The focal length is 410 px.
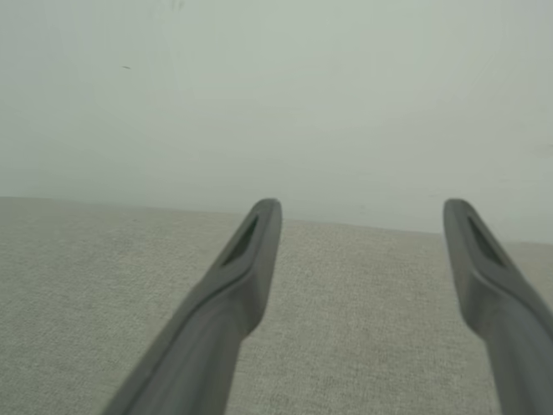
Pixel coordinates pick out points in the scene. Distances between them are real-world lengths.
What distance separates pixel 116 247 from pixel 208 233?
0.10 m

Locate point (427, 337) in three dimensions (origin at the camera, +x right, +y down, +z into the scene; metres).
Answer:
(0.115, 0.100, 0.302)

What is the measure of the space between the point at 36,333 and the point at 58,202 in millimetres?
322

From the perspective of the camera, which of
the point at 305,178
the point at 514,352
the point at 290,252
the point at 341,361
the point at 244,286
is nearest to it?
the point at 514,352

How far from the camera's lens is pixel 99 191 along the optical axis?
0.82 m

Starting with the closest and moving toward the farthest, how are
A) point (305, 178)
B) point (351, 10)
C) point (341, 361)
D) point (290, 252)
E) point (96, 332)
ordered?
point (341, 361)
point (96, 332)
point (290, 252)
point (351, 10)
point (305, 178)

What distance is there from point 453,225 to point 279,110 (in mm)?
554

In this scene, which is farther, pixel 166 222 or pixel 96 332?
pixel 166 222

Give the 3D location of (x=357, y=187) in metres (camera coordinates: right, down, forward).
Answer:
(0.126, -0.032, 0.628)

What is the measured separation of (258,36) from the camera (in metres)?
0.58

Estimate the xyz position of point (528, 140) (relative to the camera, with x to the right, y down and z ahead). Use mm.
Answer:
(345, -92, 506)

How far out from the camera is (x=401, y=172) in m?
0.59

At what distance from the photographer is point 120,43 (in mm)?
671

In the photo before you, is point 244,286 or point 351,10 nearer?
point 244,286

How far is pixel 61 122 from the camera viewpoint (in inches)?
30.68

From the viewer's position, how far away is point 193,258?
1.434 feet

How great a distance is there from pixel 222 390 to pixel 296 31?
560 millimetres

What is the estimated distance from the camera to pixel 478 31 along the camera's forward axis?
47.6cm

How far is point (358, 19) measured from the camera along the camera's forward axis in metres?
0.53

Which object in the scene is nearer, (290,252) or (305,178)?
(290,252)

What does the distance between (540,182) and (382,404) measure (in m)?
0.44

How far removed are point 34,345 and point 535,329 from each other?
370 mm

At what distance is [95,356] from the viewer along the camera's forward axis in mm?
329
